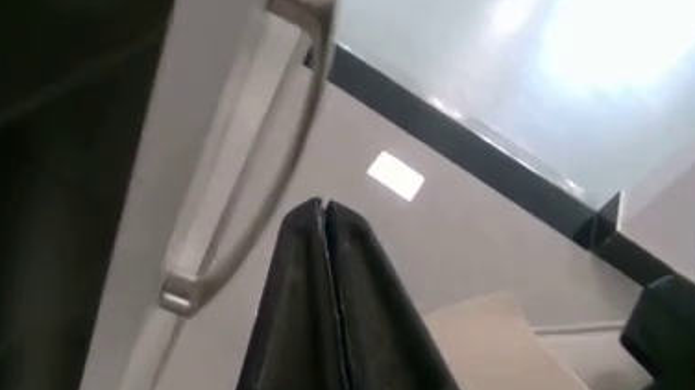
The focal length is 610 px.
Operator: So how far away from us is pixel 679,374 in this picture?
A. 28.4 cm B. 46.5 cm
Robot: A
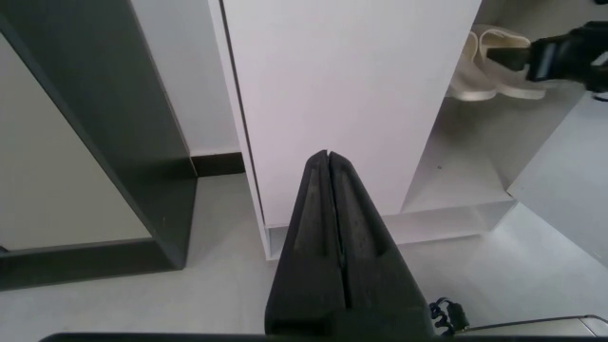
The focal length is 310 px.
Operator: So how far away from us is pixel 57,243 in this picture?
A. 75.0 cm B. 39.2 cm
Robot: B
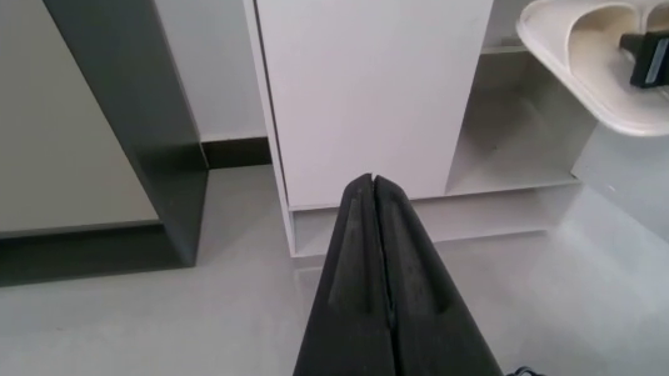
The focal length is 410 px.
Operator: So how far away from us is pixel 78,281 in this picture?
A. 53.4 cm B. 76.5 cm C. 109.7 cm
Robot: A
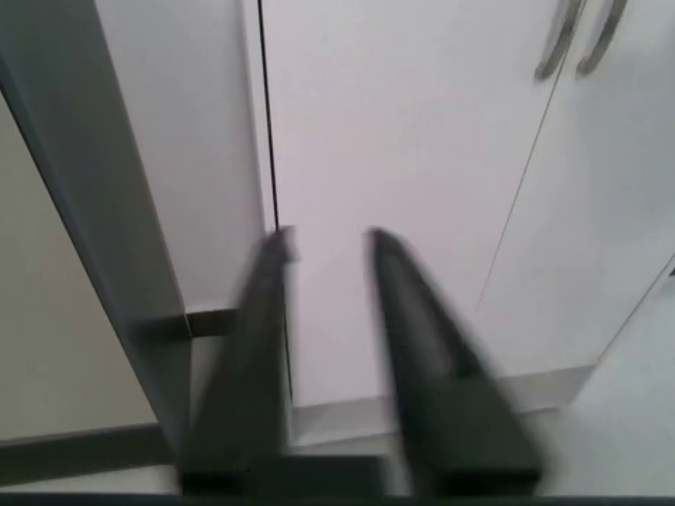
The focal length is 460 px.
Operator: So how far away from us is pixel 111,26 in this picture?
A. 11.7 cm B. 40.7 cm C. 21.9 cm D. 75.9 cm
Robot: B
